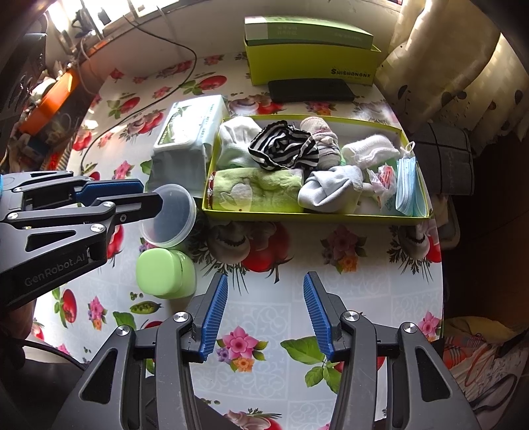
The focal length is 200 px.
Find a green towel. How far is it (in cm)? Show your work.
Position in the image: (262, 193)
Opposite edges: (212, 188), (298, 191)
Span in pixels = sqrt((298 - 212)^2 + (191 - 188)^2) = 86 px
Physical span ≈ 9.6 cm
Depth = focal length * physical span / span in pixels = 200 * 9.6 / 86 = 22.3 cm
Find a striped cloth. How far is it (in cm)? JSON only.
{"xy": [281, 145], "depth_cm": 22.9}
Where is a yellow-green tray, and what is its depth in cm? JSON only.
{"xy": [317, 217], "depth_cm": 21.7}
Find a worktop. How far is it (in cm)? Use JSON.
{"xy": [290, 265], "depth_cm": 22.8}
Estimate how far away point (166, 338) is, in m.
0.06
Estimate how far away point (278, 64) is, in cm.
30.3
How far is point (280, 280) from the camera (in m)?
0.22
